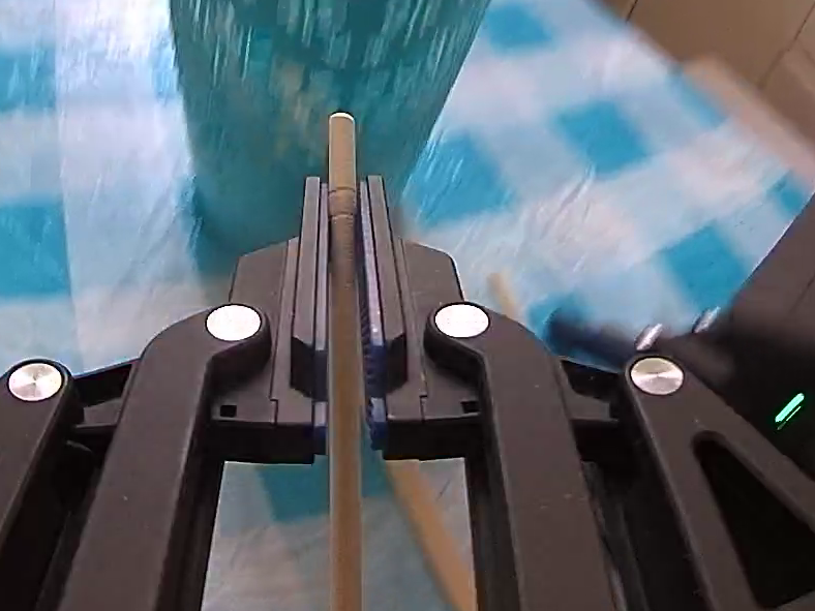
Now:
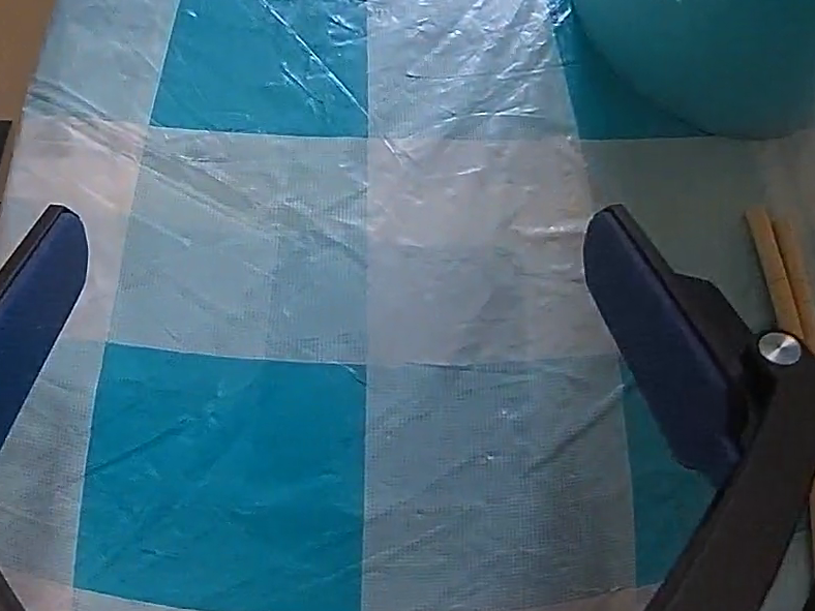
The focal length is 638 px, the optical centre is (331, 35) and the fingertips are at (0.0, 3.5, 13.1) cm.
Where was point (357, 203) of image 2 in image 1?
[72, 337]
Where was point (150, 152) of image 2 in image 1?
out of view
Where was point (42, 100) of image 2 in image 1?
out of view
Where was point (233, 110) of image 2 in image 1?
out of view
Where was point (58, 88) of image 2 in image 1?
out of view
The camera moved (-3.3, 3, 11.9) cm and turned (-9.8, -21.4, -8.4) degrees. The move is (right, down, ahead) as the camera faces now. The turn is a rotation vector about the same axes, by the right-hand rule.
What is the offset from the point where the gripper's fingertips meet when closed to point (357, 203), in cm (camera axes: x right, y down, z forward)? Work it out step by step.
Match in image 1: (72, 337)
Lens distortion: too large to triangulate
Depth by eye ≈ 14.4 cm
Right of the camera = (x - centre x) · depth / focal length = (357 - 331) · 14.4 / 638 = 0.6 cm
Down from the camera = (y - centre y) · depth / focal length = (203 - 35) · 14.4 / 638 = 3.8 cm
Offset = (right, down, depth) - fingertips = (0.6, 3.8, 14.4) - (0.0, 3.5, 13.1) = (0.6, 0.3, 1.3) cm
Would closing now pinch that exact spot? maybe
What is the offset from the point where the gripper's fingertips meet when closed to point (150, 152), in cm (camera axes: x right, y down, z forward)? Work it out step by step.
Match in image 1: out of view, so can't triangulate
Depth by eye ≈ 15.1 cm
Right of the camera ≈ -4.5 cm
Down from the camera ≈ 2.9 cm
Offset = (right, down, depth) - fingertips = (-4.5, 2.9, 15.1) - (0.0, 3.5, 13.1) = (-4.5, -0.6, 2.0) cm
Would closing now pinch that exact spot? no
